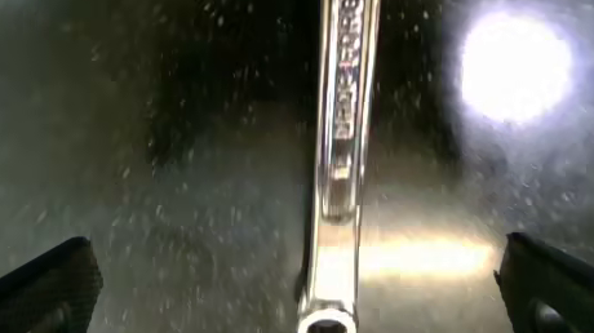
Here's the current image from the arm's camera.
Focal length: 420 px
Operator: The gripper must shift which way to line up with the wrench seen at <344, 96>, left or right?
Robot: right
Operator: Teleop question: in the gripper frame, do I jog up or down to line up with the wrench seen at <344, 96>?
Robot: up
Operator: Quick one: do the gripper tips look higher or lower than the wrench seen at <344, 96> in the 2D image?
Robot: lower
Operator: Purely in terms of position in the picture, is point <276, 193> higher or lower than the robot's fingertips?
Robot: higher
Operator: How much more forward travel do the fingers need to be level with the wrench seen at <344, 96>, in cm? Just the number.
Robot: 2.0
